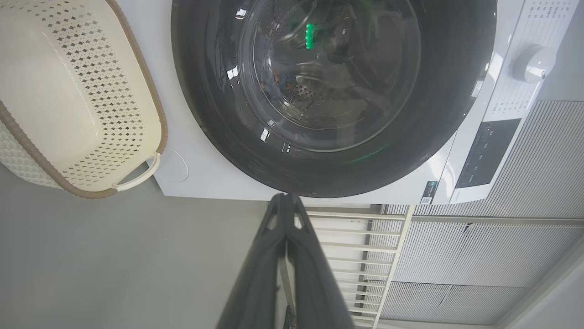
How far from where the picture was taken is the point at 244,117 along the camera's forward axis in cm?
39.5

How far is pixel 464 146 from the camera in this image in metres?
0.394

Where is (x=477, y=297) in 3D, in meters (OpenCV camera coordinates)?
(1.231, 0.910, 1.404)

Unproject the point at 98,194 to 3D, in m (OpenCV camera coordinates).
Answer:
(-0.259, 0.047, 0.290)

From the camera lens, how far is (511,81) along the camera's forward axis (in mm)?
330

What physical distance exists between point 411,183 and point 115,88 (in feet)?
1.948

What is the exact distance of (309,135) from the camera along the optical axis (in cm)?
43.3

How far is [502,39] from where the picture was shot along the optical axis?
30.0 cm

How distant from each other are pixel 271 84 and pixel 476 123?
14.22 inches

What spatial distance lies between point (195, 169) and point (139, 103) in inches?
6.70

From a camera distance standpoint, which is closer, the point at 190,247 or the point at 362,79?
the point at 362,79

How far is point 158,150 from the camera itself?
41.6 centimetres

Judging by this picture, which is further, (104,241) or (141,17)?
(104,241)

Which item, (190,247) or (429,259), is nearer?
(190,247)

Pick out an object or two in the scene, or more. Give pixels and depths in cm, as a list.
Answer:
- control knob (533, 62): 30.4 cm
- door (214, 114): 37.8 cm

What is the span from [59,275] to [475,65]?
709 mm

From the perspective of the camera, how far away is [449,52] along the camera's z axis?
0.982ft

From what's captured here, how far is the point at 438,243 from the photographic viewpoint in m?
1.238
